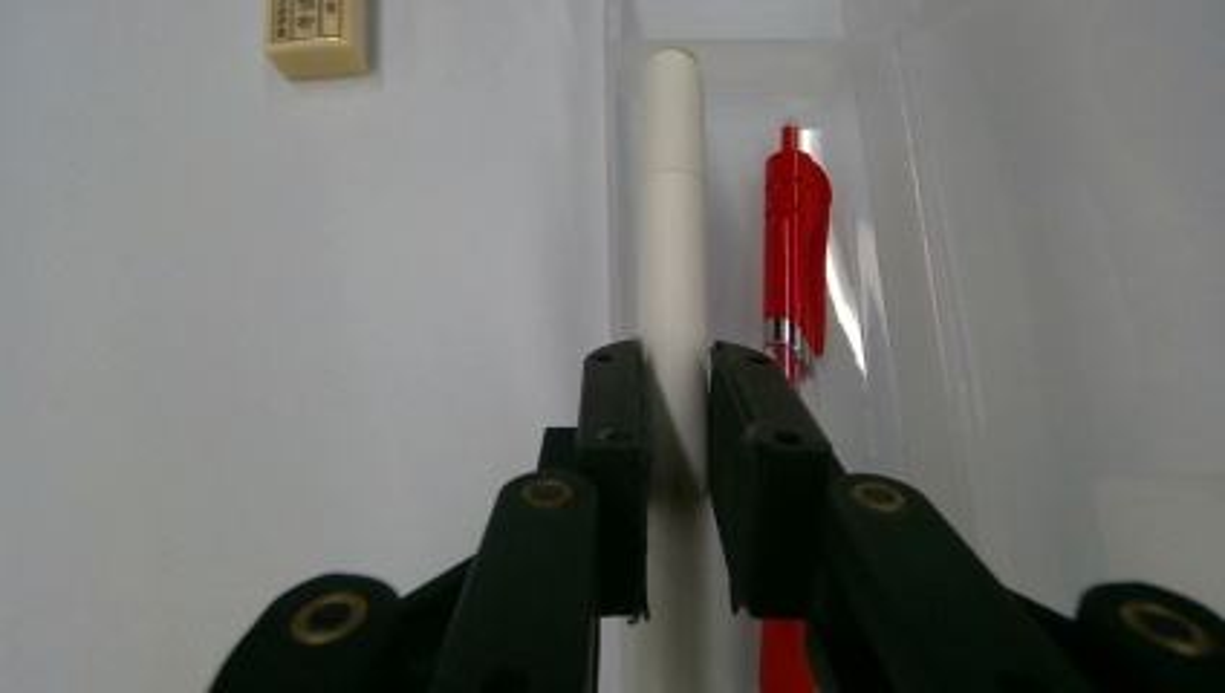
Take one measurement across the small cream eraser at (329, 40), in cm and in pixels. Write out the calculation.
Physical size ≈ 2.4 cm
Opposite edges: (267, 40), (365, 40)
Apparent size = 365 - 267 = 98 px
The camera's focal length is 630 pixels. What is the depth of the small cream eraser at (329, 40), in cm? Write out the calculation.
Distance = focal length × physical size / apparent size = 630 × 2.4 / 98 = 15.4 cm
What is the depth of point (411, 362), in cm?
15.3
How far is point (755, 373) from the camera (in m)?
0.087
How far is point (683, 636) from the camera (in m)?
0.088
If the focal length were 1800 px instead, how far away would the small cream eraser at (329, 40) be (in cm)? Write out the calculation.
Distance = focal length × physical size / apparent size = 1800 × 2.4 / 98 = 44.1 cm
